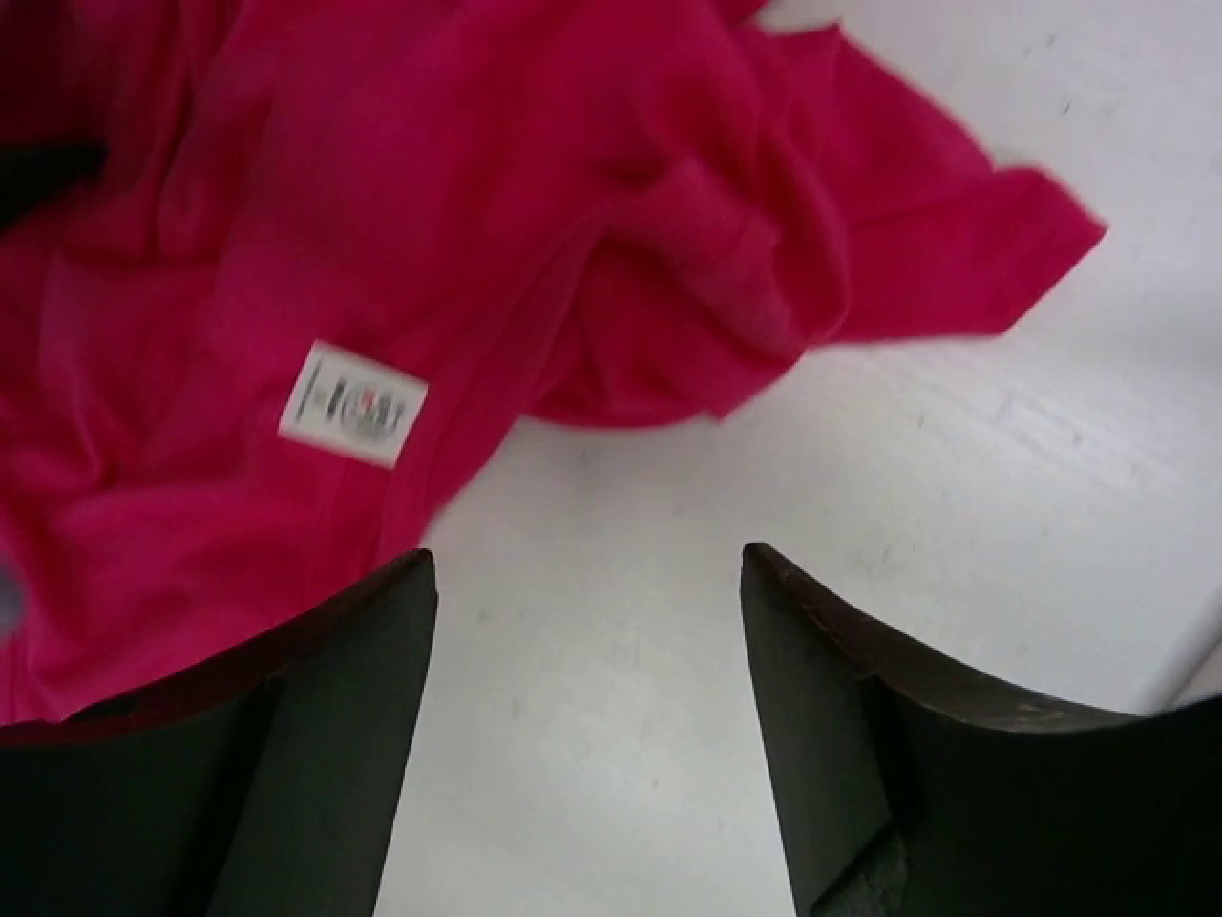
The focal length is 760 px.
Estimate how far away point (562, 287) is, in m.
0.203
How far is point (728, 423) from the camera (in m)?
0.234
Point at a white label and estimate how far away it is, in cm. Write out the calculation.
Position in the image: (354, 405)
Edges: (294, 386), (409, 428)
Span in the image = sqrt((409 - 294)^2 + (428 - 386)^2) = 122 px
Physical span ≈ 3.5 cm
Distance = focal length * physical span / span in the image = 760 * 3.5 / 122 = 21.8 cm
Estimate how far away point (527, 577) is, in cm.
24.8
